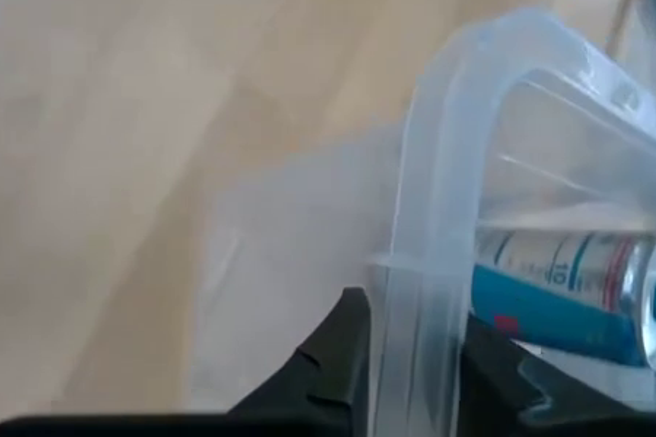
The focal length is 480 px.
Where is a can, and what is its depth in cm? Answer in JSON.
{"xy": [582, 292], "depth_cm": 16.2}
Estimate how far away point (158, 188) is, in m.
0.183
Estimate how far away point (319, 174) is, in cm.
23.3
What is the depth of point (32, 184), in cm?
15.7
